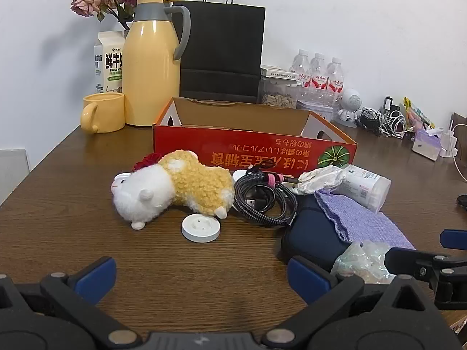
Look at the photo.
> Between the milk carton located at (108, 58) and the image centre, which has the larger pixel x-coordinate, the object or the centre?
the centre
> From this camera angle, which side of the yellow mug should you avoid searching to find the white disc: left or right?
left
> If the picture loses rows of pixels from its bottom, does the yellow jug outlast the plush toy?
yes
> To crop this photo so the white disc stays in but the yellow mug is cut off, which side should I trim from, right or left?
left
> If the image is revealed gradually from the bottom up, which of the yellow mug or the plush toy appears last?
the yellow mug
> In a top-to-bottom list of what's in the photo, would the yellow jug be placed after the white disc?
no
